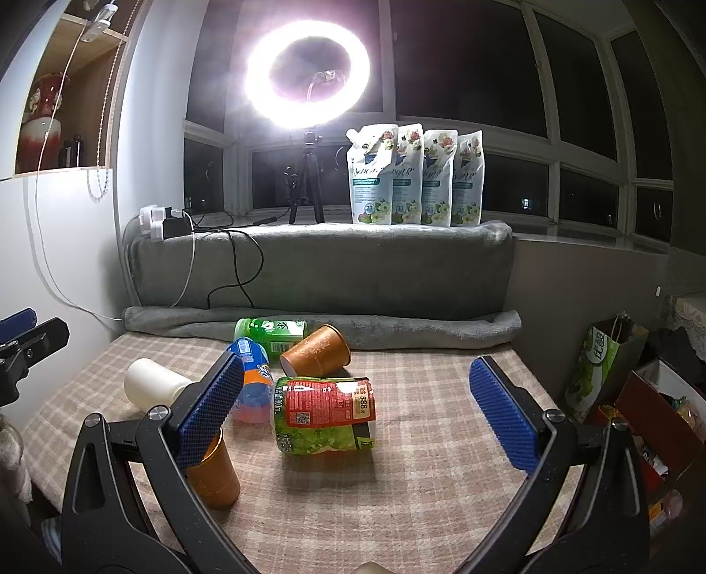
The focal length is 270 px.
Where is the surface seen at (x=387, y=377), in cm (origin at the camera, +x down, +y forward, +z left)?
(14.7, 38.5, -4.9)

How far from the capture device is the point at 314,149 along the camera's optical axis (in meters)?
0.533

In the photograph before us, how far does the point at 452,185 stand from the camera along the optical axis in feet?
1.837

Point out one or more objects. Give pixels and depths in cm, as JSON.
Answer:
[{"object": "upright cup", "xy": [214, 475], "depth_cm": 15.7}, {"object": "crumpled red-and-green labelled bottle", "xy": [327, 413], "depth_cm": 22.6}]

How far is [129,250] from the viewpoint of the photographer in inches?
18.98

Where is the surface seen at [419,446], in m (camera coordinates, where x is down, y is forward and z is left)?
(0.185, 0.254, -0.072)

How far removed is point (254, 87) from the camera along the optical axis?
45.4 cm

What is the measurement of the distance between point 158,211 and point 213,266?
0.671 ft

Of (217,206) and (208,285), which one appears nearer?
(208,285)

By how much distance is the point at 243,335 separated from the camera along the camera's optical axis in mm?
402

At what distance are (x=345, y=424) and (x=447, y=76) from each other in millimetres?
1464

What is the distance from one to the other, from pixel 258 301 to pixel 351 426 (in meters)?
0.345

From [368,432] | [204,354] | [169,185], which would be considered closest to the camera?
[368,432]

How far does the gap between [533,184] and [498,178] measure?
0.734 feet

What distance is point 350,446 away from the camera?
0.228m

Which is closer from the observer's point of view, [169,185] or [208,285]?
[208,285]

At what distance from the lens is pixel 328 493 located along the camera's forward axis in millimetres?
198

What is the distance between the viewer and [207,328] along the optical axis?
47.5 centimetres
